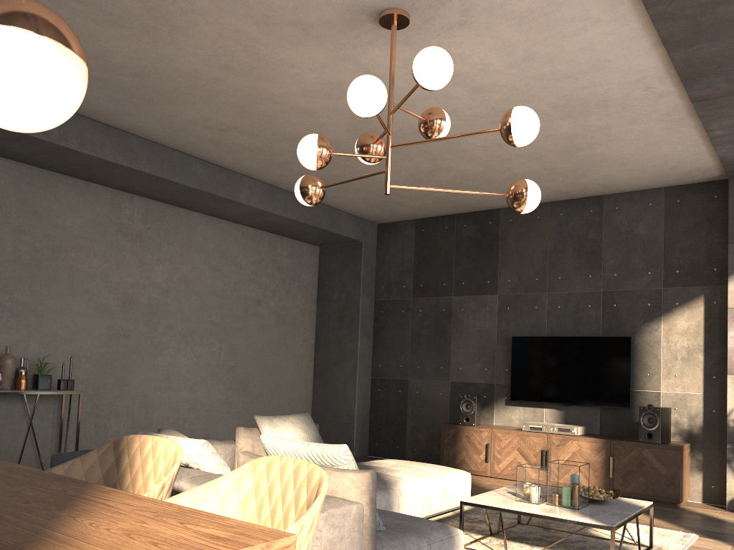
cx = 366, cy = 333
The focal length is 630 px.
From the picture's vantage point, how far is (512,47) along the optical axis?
377 cm

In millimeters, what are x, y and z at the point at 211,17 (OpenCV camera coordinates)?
(-878, -1787, 3582)

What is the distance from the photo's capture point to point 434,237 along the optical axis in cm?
786

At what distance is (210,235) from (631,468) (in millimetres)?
4941

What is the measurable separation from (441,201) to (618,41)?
11.8 ft

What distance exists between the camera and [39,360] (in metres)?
5.35

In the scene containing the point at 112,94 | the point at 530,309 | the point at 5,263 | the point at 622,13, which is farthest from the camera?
the point at 530,309

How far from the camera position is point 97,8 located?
3.54 metres

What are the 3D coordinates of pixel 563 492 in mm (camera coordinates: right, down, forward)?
(1196, 970, 3848)

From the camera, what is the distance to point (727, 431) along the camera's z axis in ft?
18.6

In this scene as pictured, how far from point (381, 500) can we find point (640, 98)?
325 cm

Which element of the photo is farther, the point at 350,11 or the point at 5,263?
the point at 5,263

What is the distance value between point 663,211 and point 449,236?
242 cm

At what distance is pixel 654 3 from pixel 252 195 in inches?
170

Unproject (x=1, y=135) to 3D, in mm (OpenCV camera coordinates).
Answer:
(-2767, -1493, 4787)

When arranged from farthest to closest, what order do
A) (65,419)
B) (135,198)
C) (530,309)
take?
(530,309), (135,198), (65,419)

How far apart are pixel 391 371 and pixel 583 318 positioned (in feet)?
8.21

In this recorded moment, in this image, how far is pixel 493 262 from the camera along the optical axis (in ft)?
24.1

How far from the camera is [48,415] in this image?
5.61 metres

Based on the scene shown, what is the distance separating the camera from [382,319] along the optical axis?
8230 mm

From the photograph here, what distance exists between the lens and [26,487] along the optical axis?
5.16 feet

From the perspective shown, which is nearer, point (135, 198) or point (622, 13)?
point (622, 13)

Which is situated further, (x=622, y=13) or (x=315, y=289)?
(x=315, y=289)
